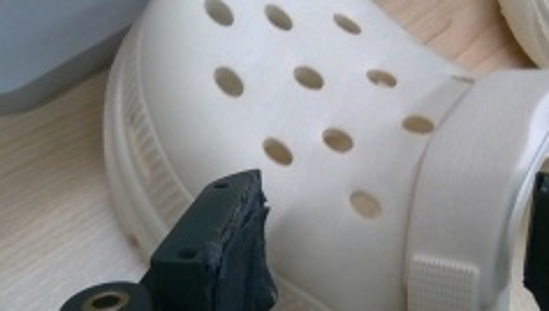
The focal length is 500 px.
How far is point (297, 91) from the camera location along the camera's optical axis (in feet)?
0.475

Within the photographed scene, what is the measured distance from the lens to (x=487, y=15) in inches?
10.86

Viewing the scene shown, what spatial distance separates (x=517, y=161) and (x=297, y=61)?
7.2 centimetres

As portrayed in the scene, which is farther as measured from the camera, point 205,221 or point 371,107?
point 371,107

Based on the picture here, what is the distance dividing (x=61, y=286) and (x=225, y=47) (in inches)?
3.67

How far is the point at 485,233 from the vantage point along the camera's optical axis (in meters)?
0.098

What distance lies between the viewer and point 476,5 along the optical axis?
0.908 feet

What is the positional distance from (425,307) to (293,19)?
0.313 ft

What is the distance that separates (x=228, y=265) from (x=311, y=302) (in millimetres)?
57

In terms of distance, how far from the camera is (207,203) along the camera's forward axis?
9.2 cm

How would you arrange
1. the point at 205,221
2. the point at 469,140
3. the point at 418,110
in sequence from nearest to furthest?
the point at 205,221 → the point at 469,140 → the point at 418,110

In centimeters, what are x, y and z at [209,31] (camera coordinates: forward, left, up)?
(15.3, 1.8, 3.5)

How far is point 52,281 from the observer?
17.0cm

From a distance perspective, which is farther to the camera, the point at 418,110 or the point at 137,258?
the point at 137,258

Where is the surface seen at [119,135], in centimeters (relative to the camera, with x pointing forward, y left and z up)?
(16.7, 4.8, 0.6)

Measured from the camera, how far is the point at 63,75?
0.656 feet

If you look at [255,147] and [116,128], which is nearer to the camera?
[255,147]

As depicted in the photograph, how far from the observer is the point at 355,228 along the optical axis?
12.3 cm

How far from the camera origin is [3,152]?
18.8cm

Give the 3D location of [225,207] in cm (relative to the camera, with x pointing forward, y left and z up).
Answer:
(8.9, 0.8, -0.9)

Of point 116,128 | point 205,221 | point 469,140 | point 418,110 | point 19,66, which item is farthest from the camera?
point 19,66

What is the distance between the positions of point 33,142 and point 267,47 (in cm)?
9.5

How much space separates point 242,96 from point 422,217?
2.46 inches
